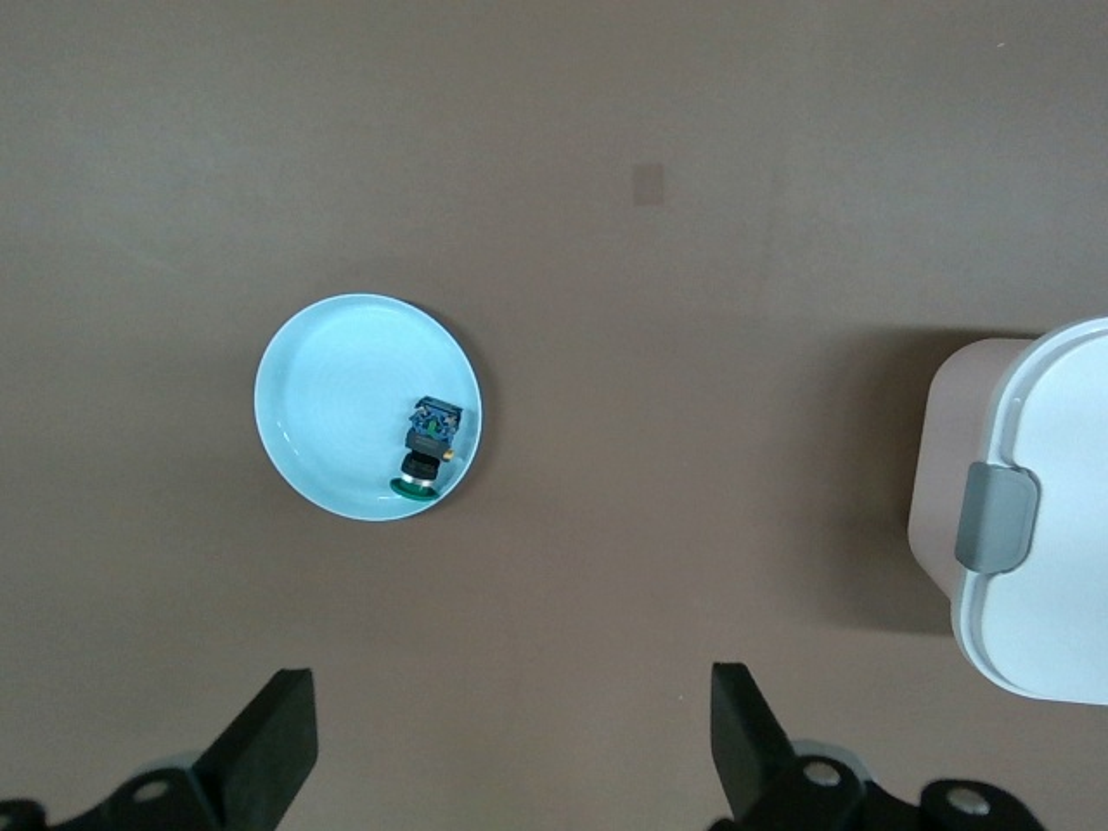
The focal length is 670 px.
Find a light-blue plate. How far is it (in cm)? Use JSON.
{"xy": [343, 373], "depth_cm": 54.7}
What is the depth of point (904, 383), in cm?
52.6
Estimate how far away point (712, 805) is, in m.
0.619
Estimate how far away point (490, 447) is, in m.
0.556
